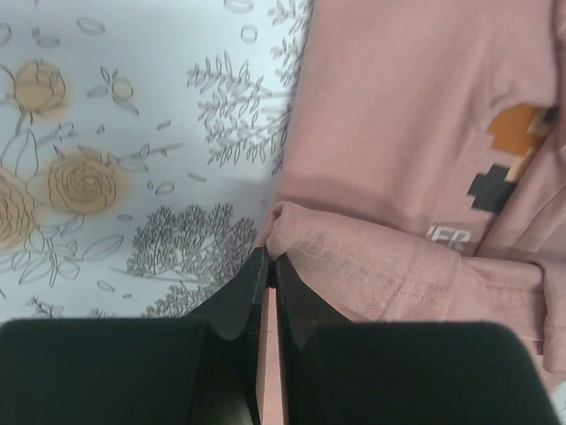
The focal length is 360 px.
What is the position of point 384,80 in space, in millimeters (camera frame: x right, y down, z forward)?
(47, -60, 165)

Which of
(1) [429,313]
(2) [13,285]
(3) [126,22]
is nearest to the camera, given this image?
(3) [126,22]

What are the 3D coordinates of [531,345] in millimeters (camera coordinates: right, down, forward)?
(23, 12, 33)

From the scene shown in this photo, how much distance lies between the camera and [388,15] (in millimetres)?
154

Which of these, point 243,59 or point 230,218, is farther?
point 230,218

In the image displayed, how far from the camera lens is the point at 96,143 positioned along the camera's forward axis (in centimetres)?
14.3

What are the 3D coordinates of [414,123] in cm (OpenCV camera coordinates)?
(6.4, -4.3, 17.6)

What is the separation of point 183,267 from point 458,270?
0.456ft

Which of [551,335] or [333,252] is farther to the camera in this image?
[551,335]

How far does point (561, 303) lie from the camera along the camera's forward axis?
20.1cm

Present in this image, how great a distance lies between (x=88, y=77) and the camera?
13.4cm

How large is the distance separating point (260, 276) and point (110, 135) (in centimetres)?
8.6

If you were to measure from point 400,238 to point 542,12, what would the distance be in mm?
125

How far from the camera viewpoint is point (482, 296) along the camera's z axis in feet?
0.631

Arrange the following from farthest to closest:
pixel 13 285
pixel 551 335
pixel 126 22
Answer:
1. pixel 551 335
2. pixel 13 285
3. pixel 126 22

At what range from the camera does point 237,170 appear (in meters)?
0.164

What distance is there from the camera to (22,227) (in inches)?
5.80

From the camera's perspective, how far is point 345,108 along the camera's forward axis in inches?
6.48

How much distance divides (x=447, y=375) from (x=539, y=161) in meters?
0.217

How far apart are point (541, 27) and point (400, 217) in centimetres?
11.1

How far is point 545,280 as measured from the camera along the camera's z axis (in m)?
0.203
